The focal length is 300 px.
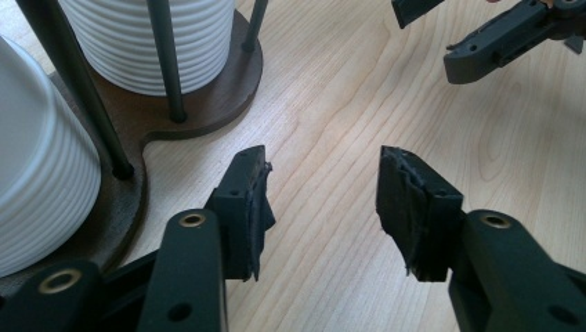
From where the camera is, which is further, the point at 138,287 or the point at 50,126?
the point at 50,126

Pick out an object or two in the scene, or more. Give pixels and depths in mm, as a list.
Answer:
- cups [202,42]: 138 mm

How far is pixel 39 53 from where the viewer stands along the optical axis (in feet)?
0.521

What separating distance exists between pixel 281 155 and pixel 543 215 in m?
0.199

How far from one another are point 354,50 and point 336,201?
12.3 centimetres

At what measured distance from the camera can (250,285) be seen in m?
0.144

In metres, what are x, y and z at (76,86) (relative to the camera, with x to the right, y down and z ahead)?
(-0.058, -0.021, 0.080)

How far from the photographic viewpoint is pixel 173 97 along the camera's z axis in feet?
0.439

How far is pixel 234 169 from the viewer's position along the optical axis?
8.6 centimetres

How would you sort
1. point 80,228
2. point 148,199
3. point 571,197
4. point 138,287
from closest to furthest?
1. point 138,287
2. point 80,228
3. point 148,199
4. point 571,197

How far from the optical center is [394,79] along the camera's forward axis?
0.746 feet

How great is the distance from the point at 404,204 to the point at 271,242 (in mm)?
85

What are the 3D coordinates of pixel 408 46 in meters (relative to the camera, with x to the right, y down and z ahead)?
(0.096, -0.099, 0.248)

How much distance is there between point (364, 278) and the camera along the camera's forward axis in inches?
6.32

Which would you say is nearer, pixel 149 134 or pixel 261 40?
pixel 149 134

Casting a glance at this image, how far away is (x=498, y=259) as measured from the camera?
0.058 meters

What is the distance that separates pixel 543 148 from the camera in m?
0.246

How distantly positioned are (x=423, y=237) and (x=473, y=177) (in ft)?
0.540
